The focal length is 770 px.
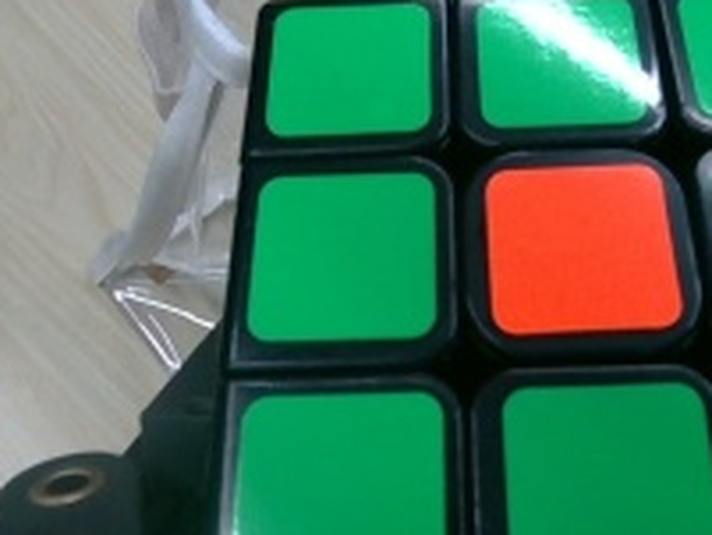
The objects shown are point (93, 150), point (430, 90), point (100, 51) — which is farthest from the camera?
point (100, 51)

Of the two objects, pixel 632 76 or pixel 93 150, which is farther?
pixel 93 150

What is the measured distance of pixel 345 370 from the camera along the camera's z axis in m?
0.068

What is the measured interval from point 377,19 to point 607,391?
1.91 inches

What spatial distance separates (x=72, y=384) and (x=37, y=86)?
0.543 ft

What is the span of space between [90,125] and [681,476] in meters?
0.388

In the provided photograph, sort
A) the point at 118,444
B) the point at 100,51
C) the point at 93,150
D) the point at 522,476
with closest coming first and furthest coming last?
the point at 522,476 < the point at 118,444 < the point at 93,150 < the point at 100,51

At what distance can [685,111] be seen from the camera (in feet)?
0.245

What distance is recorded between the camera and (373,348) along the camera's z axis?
0.069 meters

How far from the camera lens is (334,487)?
64 millimetres

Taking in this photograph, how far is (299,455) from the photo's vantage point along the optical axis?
0.214 feet

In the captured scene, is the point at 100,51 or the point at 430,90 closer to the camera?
the point at 430,90

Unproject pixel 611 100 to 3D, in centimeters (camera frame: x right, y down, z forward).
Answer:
(2.7, -1.7, 7.7)

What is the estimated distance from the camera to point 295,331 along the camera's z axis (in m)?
0.070

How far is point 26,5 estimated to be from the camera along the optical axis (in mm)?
444

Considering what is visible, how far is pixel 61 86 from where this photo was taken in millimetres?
416

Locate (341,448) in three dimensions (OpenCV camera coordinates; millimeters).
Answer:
(-1, 15, 65)

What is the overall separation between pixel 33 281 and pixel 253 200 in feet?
1.026

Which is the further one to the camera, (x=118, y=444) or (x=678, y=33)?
(x=118, y=444)

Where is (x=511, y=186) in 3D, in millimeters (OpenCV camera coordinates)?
(15, -8, 74)

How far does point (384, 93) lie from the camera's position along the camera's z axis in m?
0.082

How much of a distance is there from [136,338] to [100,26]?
0.614ft

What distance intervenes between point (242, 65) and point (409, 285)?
12.2cm
